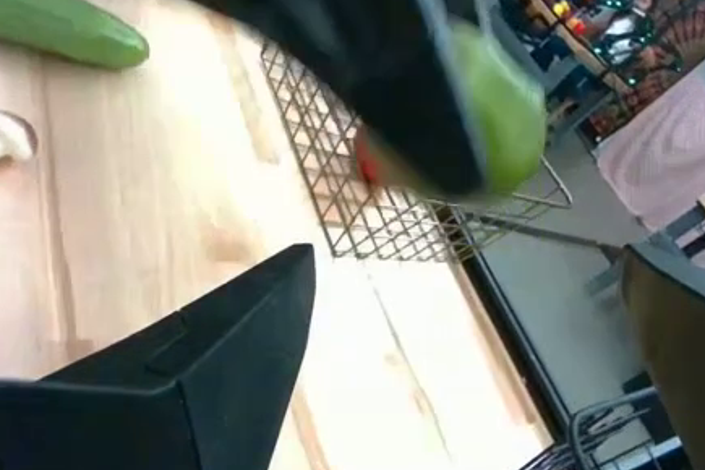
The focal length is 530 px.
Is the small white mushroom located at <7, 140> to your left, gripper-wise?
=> yes
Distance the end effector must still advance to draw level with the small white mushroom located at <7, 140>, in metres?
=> 0.160m
